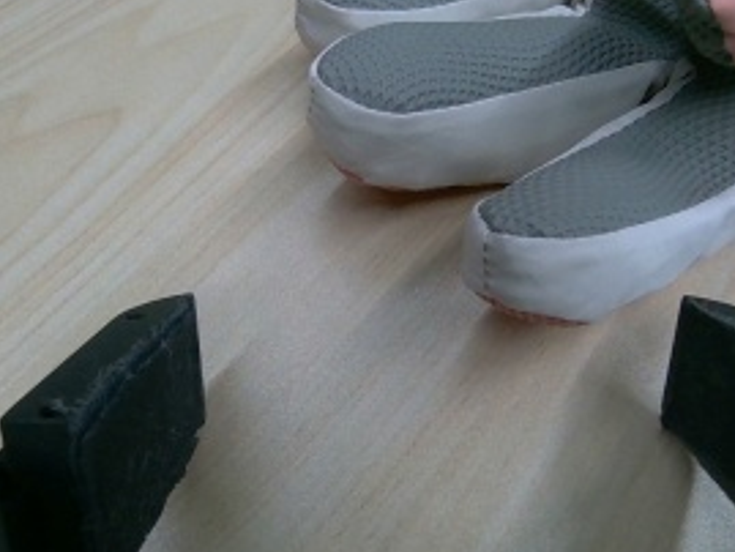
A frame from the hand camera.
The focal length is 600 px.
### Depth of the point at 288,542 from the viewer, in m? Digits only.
0.094

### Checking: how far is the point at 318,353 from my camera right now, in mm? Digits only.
109

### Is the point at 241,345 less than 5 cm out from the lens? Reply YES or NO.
NO

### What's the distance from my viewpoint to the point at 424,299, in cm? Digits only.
11.4

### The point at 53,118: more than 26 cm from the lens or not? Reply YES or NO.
NO

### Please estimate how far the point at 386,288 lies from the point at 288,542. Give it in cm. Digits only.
4.9

